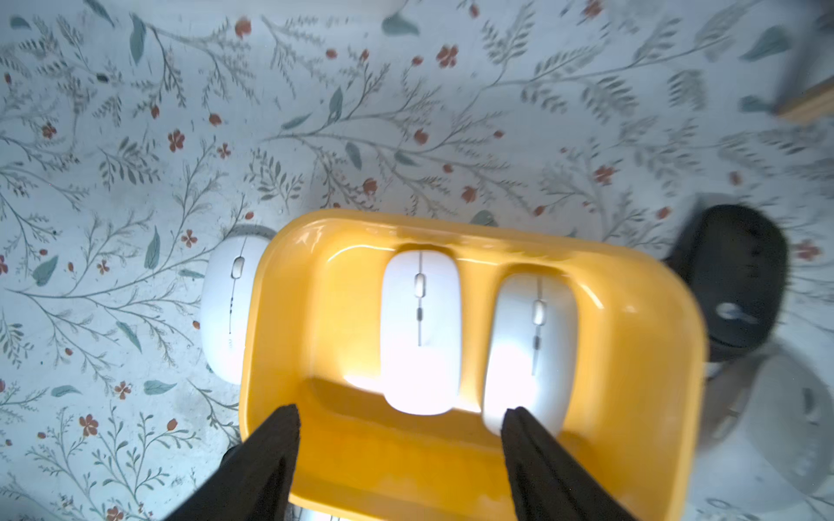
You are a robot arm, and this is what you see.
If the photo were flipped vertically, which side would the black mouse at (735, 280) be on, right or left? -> Right
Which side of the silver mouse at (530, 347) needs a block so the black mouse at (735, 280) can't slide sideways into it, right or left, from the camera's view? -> Right
